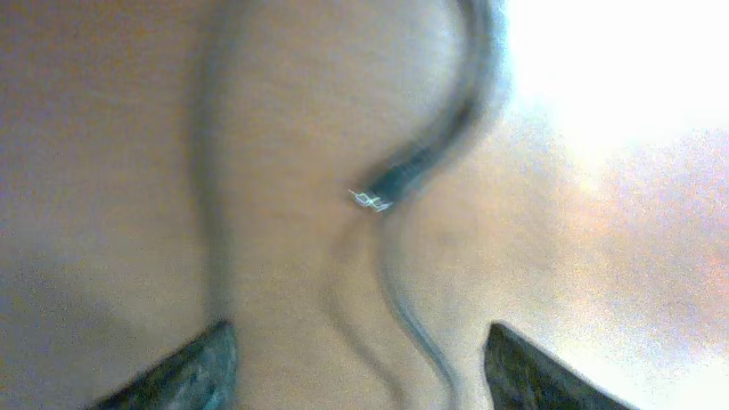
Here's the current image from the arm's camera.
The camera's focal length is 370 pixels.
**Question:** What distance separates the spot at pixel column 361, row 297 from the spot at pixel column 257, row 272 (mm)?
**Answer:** About 62 mm.

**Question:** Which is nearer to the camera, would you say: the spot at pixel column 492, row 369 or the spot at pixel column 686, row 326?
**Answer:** The spot at pixel column 492, row 369.

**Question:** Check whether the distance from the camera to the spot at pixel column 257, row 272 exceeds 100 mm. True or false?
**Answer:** True.

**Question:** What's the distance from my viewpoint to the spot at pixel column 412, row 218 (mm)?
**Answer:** About 211 mm.

